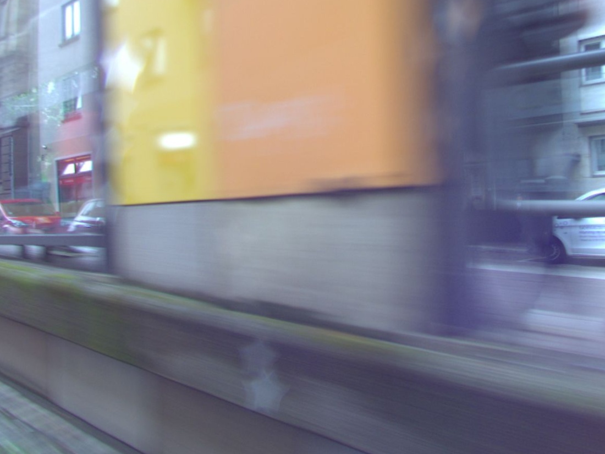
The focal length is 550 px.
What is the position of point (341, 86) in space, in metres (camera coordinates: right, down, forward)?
(0.14, -0.50, 1.95)

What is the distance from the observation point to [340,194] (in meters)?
1.94

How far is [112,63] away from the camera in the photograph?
10.6 feet

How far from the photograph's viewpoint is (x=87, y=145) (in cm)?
388

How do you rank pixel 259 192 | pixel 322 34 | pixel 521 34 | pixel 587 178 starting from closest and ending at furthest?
pixel 587 178 → pixel 521 34 → pixel 322 34 → pixel 259 192

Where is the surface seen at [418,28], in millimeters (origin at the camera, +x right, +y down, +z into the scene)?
(405, -670, 1855)

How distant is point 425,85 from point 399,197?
0.39m

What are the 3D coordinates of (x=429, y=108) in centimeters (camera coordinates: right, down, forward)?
(41, -37, 172)

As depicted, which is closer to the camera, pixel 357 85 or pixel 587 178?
pixel 587 178

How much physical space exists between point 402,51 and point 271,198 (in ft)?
2.47

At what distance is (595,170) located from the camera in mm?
1567

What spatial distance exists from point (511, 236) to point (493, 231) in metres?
0.10

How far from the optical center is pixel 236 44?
7.39 ft

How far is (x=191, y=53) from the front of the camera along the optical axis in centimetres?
258

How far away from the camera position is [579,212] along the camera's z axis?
156cm

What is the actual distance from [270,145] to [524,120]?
1119mm

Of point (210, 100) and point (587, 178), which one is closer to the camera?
point (587, 178)

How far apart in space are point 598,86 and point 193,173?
178 centimetres

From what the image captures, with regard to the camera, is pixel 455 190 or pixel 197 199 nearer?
pixel 455 190

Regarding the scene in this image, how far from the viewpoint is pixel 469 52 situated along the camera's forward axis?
1.98 meters

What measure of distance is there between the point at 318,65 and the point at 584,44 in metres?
0.85

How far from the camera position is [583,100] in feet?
6.02

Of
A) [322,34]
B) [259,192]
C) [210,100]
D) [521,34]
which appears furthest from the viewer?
[210,100]
